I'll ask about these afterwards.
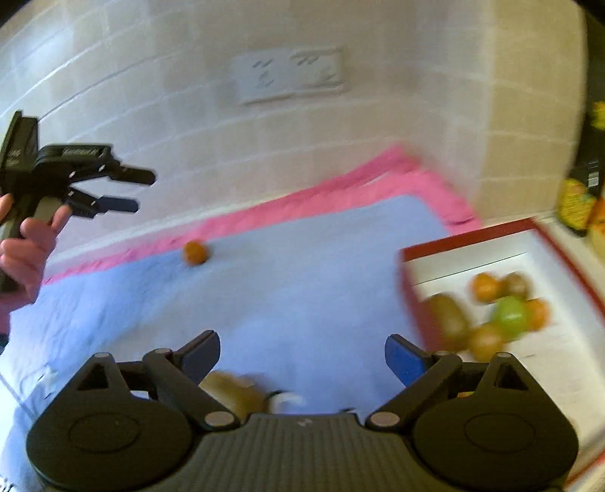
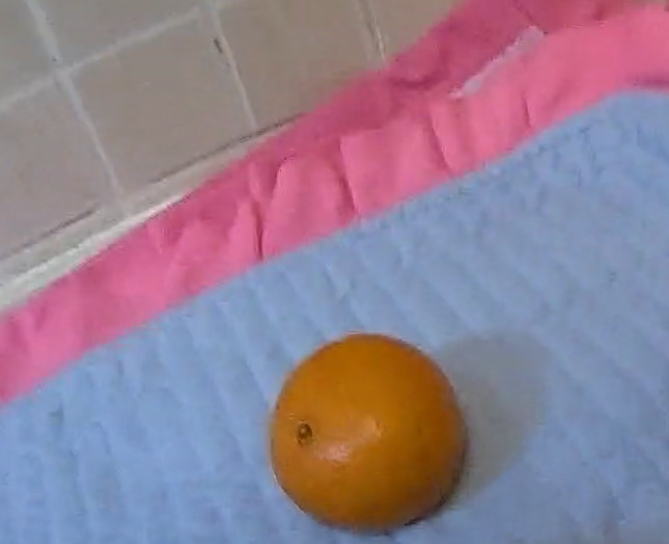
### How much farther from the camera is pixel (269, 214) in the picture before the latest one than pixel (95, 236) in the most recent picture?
10.6 cm

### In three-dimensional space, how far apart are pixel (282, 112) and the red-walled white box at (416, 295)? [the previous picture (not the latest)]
roughly 35.0 cm

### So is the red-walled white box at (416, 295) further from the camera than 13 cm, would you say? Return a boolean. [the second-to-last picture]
true

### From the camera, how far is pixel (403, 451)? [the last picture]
roughly 20.2 cm

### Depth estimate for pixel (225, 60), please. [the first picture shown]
roughly 33.7 cm

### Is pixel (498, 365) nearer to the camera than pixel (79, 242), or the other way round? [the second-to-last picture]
pixel (498, 365)

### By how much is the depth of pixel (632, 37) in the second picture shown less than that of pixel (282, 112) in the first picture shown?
7.8 cm

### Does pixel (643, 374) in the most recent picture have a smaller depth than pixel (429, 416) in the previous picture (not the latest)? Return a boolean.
false

